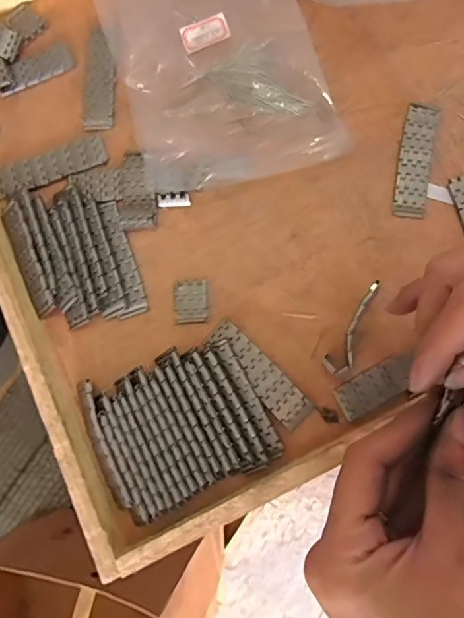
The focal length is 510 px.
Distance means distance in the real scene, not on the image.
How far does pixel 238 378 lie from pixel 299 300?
6.3 cm

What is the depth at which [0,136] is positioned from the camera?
37.8 centimetres

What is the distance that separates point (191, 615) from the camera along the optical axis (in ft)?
1.838

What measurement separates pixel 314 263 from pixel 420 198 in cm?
8.3

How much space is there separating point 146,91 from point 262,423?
23.7 cm

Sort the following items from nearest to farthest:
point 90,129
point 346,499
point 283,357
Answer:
point 346,499, point 283,357, point 90,129

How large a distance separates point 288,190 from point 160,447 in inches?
7.12

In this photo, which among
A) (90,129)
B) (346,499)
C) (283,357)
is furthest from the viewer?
(90,129)

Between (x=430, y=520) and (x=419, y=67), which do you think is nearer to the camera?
(x=430, y=520)

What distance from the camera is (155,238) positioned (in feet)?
1.155

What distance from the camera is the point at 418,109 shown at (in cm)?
32.4

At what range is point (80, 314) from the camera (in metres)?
0.345

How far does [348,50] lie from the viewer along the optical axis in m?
0.338

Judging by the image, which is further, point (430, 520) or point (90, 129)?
point (90, 129)

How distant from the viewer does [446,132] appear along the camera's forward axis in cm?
32.3

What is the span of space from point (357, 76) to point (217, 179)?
4.89 inches

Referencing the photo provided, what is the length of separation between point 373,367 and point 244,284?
9.8cm

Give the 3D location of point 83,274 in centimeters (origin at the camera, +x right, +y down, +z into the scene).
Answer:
(-9.4, -2.5, 34.7)

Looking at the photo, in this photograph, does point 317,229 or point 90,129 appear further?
point 90,129

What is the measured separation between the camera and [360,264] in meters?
0.327

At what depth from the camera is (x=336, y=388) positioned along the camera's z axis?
32.4cm

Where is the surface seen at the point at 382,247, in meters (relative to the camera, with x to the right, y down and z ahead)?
(0.101, -0.042, 0.325)

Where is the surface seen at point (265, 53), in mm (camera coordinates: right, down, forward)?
(25, -184, 347)
